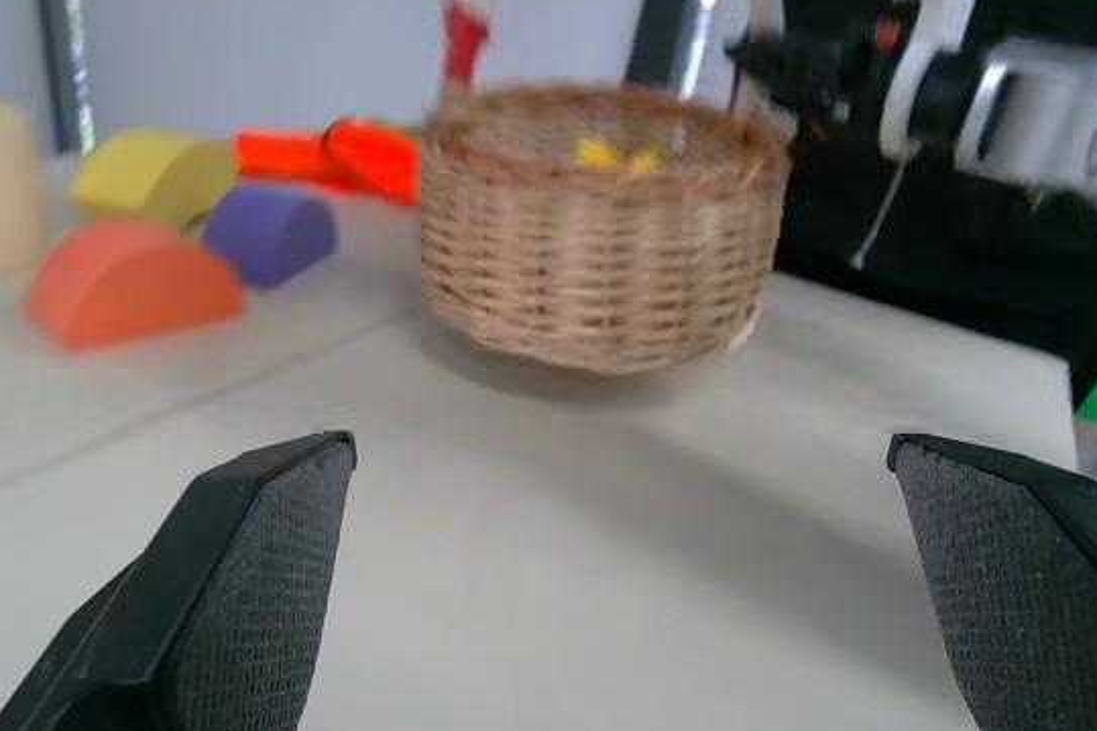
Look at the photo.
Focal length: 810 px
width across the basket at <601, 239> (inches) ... 7.2
